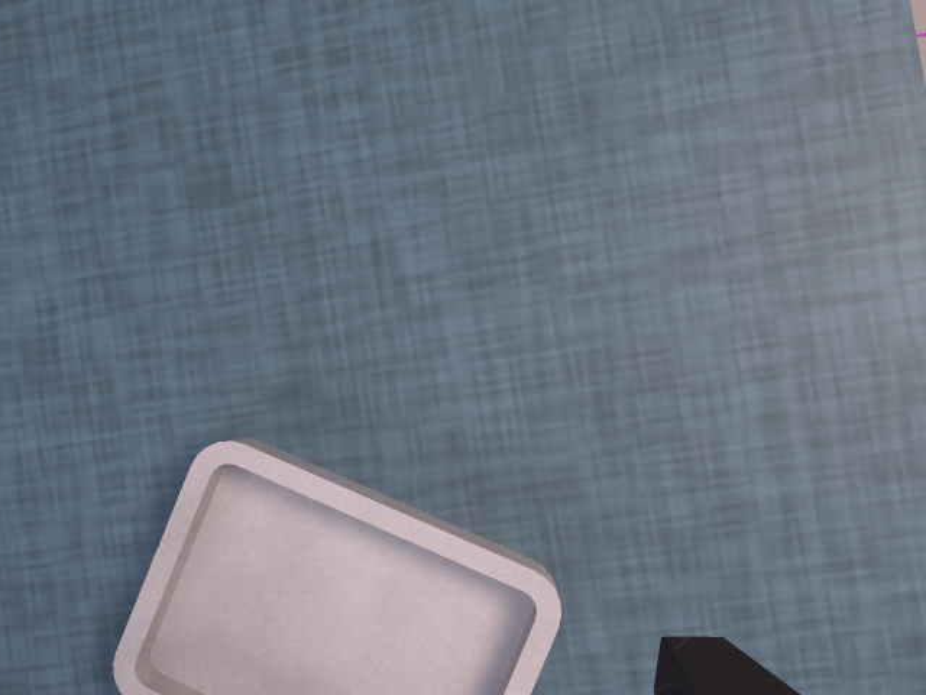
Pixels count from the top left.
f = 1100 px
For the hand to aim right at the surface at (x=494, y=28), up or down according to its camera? up
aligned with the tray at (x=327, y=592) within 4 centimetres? no
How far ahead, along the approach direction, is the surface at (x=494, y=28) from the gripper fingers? around 19.2 centimetres
